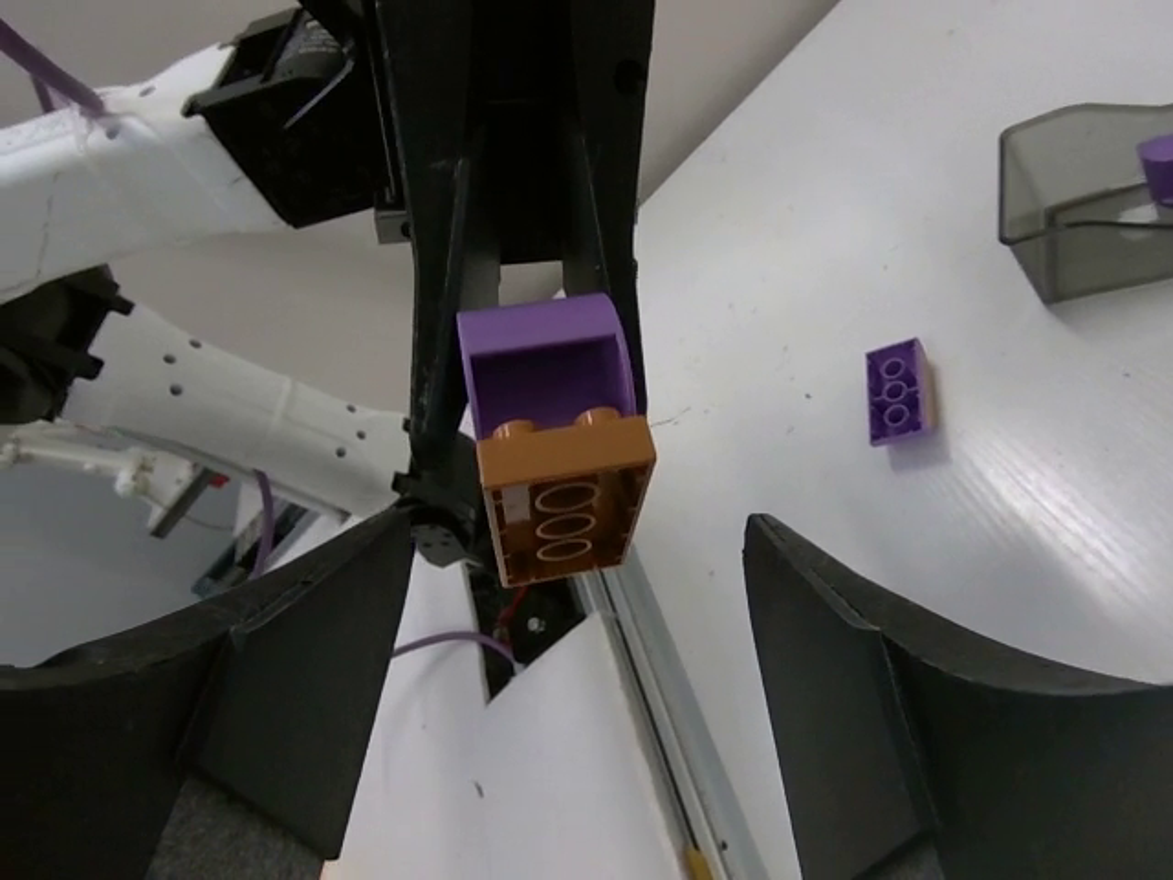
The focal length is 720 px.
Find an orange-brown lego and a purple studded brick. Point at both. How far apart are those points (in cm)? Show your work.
Orange-brown lego: pixel (563, 486), depth ~ 13.5 cm
Purple studded brick: pixel (547, 362), depth ~ 14.5 cm
Gap in the image plane ~ 2.5 cm
Depth gap = 14.5 - 13.5 = 1.0 cm
Distance = sqrt(gap in the image plane**2 + depth gap**2) = sqrt(2.5**2 + 1.0**2) = 2.7 cm
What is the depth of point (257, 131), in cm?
25.4
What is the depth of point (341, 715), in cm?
11.3
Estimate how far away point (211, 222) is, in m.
0.30
